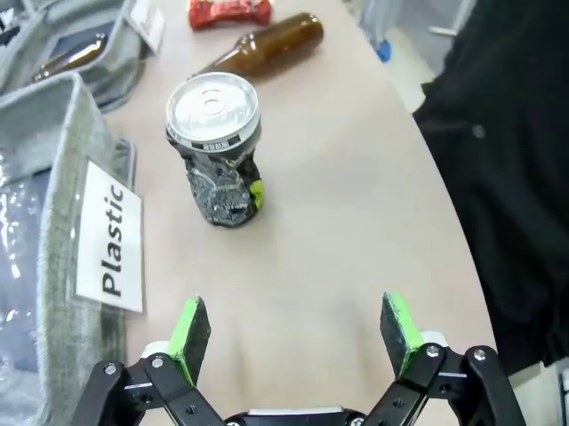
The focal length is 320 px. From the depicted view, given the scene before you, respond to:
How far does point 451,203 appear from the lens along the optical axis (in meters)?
0.306

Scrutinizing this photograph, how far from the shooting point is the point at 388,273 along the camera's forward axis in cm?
27.0

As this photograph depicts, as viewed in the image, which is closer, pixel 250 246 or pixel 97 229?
pixel 97 229

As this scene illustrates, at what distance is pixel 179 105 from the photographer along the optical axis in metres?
0.176

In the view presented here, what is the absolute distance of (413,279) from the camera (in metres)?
0.268

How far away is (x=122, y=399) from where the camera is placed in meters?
0.082

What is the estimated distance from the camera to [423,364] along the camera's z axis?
8.9cm

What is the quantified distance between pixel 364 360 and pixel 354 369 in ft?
0.037

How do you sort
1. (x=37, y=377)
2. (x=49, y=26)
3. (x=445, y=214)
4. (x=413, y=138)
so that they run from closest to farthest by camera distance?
(x=37, y=377) → (x=445, y=214) → (x=413, y=138) → (x=49, y=26)

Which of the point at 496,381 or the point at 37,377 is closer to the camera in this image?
the point at 496,381

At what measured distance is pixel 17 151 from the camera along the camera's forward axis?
283 mm

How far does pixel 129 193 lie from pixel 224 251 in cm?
10.3

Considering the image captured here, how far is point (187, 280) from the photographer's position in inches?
10.25

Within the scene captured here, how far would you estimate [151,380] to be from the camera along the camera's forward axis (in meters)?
0.087

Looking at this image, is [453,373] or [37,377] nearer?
[453,373]

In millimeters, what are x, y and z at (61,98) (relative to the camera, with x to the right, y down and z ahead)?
(-219, -119, 247)

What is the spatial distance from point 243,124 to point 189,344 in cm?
11.7

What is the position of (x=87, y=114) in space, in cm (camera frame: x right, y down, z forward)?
(-16.2, -8.7, 22.1)

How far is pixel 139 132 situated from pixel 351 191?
242 mm

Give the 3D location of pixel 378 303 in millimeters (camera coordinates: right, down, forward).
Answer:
(78, 71, 258)

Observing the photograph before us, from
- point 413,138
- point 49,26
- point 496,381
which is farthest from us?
point 49,26

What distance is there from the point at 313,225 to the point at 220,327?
0.392ft

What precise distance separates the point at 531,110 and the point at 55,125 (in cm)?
48.2
